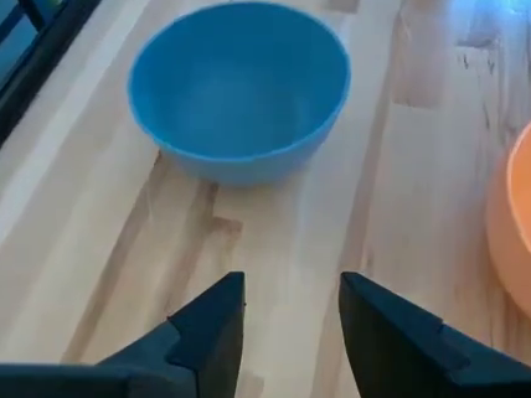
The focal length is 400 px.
### Is the gripper lined up with the light blue bowl at 241,76 to within 4 cm? Write 1 for yes and 0 for no.
0

### Guess how far the light blue bowl at 241,76 is from the lens. Roughly is fine. Tell me briefly.
Looks like 34 cm.

